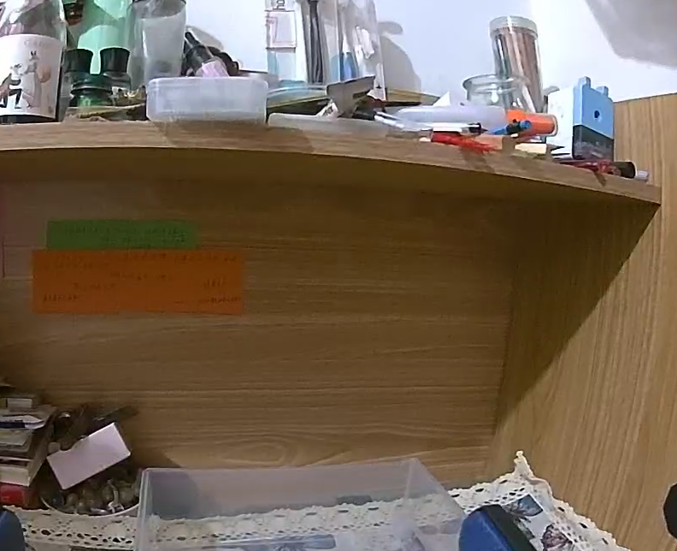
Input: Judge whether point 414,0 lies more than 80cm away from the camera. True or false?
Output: false
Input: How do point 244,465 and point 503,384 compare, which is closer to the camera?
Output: point 244,465
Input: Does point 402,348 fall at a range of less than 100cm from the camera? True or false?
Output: true
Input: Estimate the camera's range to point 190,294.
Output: 49.2cm
